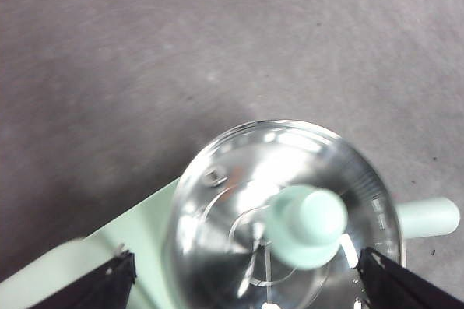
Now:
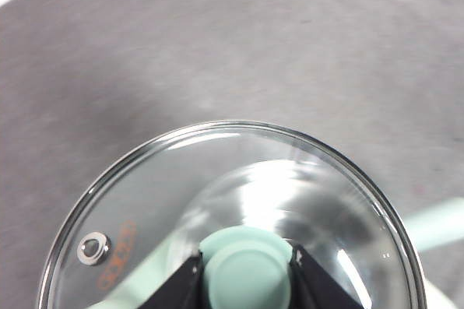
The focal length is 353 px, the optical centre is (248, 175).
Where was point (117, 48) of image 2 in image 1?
[134, 4]
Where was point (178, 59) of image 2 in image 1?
[192, 29]
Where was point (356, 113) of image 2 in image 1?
[349, 116]
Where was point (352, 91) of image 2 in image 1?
[349, 96]
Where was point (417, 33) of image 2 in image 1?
[413, 59]
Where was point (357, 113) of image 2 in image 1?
[351, 116]
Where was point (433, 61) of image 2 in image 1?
[423, 86]
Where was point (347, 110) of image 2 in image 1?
[342, 112]
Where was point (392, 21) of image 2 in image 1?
[394, 43]
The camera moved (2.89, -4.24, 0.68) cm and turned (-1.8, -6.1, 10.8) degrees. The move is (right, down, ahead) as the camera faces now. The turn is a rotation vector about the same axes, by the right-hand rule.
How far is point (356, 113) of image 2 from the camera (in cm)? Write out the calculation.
In image 1: (349, 116)
Lens distortion: small
Without the rotation = (349, 116) rotated by (1.8, 6.1, -10.8) degrees = (377, 80)
Disparity in y = 80 − 113 = -33 px
Pixels from centre = 80 − 175 = -95 px
Depth = (focal length × move down − pixels from centre × move ahead) ÷ disparity = (353 × (-4.24) − (-95) × 0.68) ÷ (-33) = (-1496.72 − (-64.6)) ÷ (-33) = -1432.12 ÷ (-33) = 43.4 cm
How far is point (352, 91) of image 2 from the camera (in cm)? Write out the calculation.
In image 1: (349, 96)
Lens distortion: small
Without the rotation = (349, 96) rotated by (1.8, 6.1, -10.8) degrees = (373, 59)
Disparity in y = 59 − 91 = -32 px
Pixels from centre = 59 − 175 = -116 px
Depth = (focal length × move down − pixels from centre × move ahead) ÷ disparity = (353 × (-4.24) − (-116) × 0.68) ÷ (-32) = (-1496.72 − (-78.88)) ÷ (-32) = -1417.84 ÷ (-32) = 44.3 cm
